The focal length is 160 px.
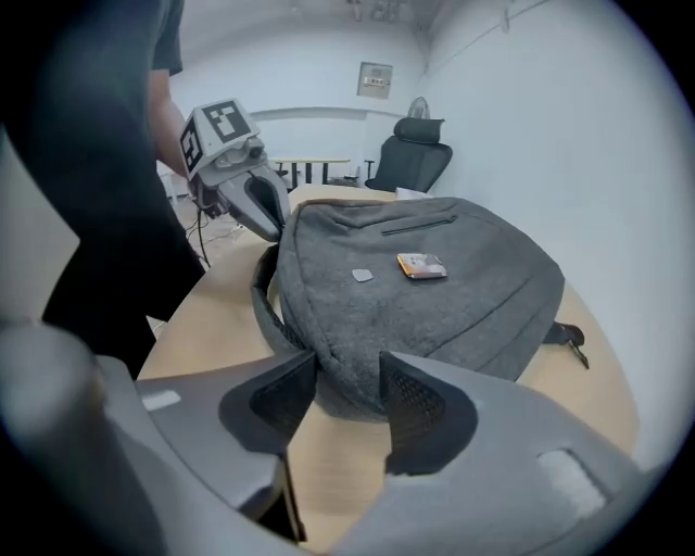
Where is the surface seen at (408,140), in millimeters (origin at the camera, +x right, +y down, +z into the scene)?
(368, -786, 786)

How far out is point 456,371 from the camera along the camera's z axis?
6.4 centimetres

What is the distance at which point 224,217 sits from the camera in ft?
6.674

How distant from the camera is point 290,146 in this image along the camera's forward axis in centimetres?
209.1

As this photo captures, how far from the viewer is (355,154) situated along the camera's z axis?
216.3 cm

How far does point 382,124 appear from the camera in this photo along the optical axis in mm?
1851

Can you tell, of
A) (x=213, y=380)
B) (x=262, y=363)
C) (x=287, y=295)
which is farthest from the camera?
(x=287, y=295)

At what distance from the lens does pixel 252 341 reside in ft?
0.487

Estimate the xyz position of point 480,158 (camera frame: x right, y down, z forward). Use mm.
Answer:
(845, -726, 736)

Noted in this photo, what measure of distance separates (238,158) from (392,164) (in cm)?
103.5

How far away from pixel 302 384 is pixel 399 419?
0.061 m

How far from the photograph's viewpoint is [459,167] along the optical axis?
962 millimetres

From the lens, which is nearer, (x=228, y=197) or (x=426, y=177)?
(x=228, y=197)

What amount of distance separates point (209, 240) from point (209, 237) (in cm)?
8.9

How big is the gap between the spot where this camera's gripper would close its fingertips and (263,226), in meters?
0.167

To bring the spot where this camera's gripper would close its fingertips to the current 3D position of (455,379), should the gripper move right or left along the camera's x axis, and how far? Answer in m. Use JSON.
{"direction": "right", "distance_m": 0.056}

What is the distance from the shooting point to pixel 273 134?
76.91 inches

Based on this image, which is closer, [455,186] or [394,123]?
[455,186]

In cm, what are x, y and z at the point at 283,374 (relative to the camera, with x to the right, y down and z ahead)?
(-3.1, 5.1, 7.1)

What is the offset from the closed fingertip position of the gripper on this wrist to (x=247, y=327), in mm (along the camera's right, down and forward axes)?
(-103, 7, 53)

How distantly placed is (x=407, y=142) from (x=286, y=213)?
3.315ft

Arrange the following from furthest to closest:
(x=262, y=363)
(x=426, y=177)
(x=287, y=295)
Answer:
1. (x=426, y=177)
2. (x=287, y=295)
3. (x=262, y=363)

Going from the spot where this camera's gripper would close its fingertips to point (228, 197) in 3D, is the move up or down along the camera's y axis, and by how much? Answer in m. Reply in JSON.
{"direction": "up", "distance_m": 0.142}

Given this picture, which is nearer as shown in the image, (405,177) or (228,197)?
(228,197)

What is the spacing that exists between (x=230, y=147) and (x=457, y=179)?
4.646 ft

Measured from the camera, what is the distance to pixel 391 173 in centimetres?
93.9

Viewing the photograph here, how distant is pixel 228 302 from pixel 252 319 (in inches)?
1.90
